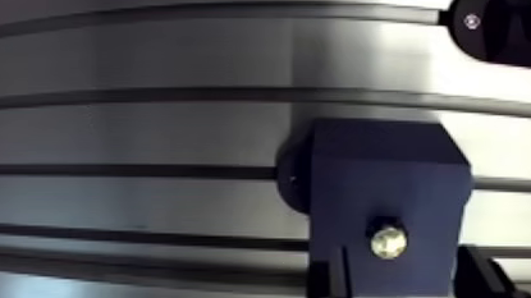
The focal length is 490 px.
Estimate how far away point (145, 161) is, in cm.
29.8
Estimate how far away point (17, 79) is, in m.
0.27
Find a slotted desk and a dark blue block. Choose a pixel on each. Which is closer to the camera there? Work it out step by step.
Slotted desk: pixel (97, 137), depth ≈ 29.2 cm
Dark blue block: pixel (385, 174), depth ≈ 22.4 cm
Comparison: 22.4 < 29.2
Answer: dark blue block
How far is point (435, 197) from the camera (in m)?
0.23
